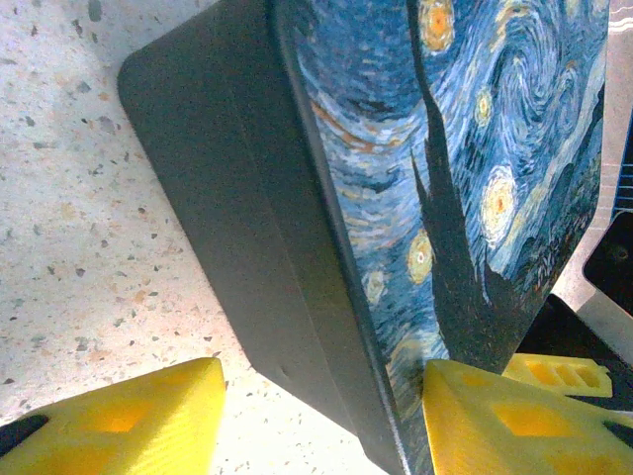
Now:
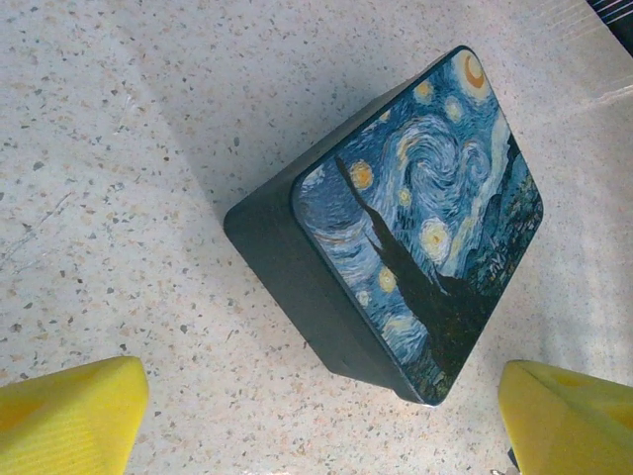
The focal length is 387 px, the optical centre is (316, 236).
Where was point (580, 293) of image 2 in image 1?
hidden
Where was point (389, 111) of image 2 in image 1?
out of view
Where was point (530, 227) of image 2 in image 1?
[582, 225]
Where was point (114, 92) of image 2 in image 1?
out of view
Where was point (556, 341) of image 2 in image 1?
hidden
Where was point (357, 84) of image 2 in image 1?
out of view
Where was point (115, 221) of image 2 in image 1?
out of view
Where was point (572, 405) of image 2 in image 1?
on the gripper
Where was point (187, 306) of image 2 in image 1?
out of view
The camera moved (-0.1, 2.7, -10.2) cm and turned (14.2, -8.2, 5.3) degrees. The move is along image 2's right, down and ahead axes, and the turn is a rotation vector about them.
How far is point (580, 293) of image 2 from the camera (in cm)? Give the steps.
Same point in image 1: hidden, so can't triangulate
Depth ≈ 45.4 cm
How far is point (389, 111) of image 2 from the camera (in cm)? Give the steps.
Same point in image 1: out of view, so can't triangulate
Depth ≈ 18.3 cm
